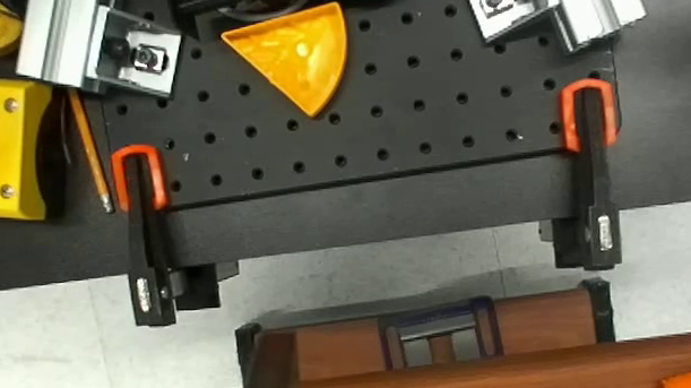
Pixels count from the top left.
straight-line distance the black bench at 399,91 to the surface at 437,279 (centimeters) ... 71.2
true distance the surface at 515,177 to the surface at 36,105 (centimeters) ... 27.9
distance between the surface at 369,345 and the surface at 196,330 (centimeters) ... 29.1
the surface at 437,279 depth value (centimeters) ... 117.1
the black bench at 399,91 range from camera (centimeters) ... 49.0
